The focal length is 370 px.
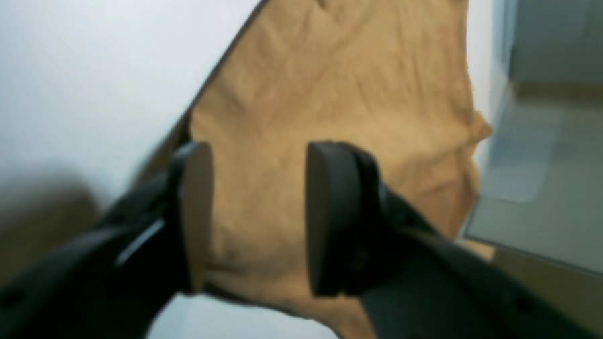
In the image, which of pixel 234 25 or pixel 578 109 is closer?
pixel 234 25

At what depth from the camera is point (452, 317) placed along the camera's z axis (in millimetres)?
67

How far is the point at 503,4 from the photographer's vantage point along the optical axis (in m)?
0.626

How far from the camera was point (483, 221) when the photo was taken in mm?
789

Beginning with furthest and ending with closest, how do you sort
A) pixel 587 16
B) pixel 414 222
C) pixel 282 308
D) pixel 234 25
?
pixel 587 16, pixel 282 308, pixel 234 25, pixel 414 222

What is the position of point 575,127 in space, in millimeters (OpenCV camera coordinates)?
(561, -86, 813)

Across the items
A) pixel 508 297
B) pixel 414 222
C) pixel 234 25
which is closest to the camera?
pixel 508 297

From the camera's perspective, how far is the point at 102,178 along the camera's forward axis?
5.15 inches

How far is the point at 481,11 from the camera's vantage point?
0.537 meters

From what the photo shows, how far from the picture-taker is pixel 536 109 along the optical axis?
0.861m

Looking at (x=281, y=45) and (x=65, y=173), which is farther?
(x=281, y=45)

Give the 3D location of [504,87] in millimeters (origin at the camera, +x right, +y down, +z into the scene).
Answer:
(411, -166, 796)

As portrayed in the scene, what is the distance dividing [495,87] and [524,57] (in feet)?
0.426

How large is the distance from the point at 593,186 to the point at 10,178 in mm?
907

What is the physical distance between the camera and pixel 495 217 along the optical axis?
2.578 feet

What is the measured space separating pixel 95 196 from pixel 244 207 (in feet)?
0.262

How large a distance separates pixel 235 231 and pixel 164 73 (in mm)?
88

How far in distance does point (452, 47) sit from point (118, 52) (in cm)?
32.7

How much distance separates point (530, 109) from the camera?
0.867m

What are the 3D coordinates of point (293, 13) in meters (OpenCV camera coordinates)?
(-0.005, -0.079, 0.190)

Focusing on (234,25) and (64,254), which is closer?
(64,254)

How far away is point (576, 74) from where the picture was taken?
0.749m

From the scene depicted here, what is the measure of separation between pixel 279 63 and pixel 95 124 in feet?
0.305
